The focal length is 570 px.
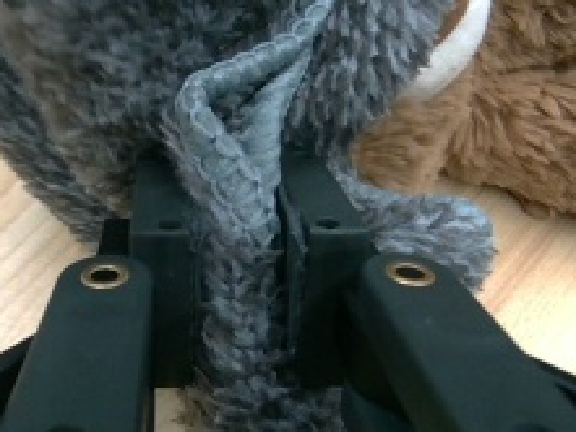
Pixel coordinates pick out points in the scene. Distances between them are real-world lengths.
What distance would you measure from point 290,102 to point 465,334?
1.87 inches

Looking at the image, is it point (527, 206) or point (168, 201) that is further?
point (527, 206)

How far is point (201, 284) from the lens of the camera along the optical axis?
0.09m

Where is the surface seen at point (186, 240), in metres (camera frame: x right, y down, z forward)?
(-0.015, 0.004, 0.081)

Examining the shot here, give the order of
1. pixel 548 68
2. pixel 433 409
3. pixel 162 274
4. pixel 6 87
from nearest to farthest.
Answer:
pixel 433 409, pixel 162 274, pixel 6 87, pixel 548 68

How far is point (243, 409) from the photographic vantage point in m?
0.09

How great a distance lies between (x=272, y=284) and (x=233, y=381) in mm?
16

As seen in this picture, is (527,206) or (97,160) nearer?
(97,160)

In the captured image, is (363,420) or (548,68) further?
(548,68)

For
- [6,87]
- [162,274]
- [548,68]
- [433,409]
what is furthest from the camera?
[548,68]

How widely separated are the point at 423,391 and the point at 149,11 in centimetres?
7.0

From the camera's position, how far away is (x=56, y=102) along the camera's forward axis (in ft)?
0.31

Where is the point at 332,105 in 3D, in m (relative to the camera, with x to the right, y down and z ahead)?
(0.008, -0.020, 0.106)

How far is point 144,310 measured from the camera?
0.07 meters

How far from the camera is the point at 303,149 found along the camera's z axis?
0.357 ft

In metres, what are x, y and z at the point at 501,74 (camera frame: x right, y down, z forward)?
(0.066, -0.045, 0.191)

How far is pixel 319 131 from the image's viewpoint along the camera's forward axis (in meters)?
0.11

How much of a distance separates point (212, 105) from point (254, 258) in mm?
26

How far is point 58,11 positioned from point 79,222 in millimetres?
63

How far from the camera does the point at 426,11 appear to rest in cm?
10.2

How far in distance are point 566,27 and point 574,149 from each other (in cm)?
3.6

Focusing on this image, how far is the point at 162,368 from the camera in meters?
0.09

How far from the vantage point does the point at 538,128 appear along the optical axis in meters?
0.19
